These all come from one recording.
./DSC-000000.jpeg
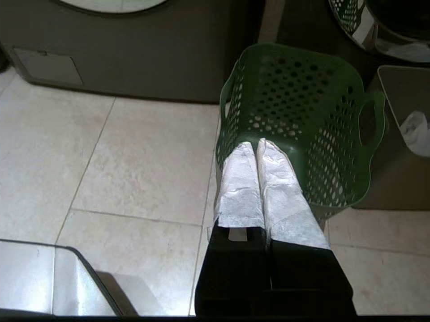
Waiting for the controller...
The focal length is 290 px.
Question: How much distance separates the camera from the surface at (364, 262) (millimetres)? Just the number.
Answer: 709

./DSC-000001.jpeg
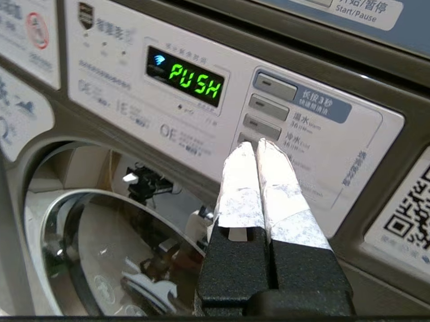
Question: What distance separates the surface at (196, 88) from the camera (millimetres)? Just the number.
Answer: 210

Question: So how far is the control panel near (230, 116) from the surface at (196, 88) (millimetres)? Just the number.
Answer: 33

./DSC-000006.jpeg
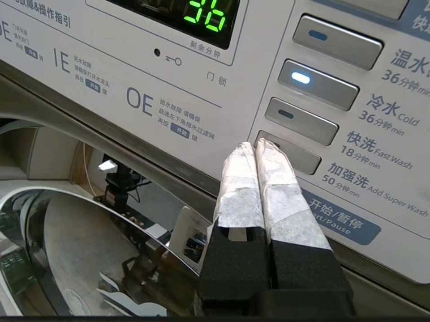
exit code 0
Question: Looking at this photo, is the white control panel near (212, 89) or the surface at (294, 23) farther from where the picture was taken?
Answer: white control panel near (212, 89)

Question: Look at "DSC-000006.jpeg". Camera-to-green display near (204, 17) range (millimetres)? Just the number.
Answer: 106

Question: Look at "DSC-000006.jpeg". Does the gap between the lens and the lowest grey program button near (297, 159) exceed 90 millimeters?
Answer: Yes

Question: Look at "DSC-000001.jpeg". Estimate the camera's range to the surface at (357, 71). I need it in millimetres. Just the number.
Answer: 154

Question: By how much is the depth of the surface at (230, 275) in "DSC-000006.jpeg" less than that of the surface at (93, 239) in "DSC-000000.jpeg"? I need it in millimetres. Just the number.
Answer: 628

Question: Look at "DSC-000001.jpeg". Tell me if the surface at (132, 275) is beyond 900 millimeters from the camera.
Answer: No

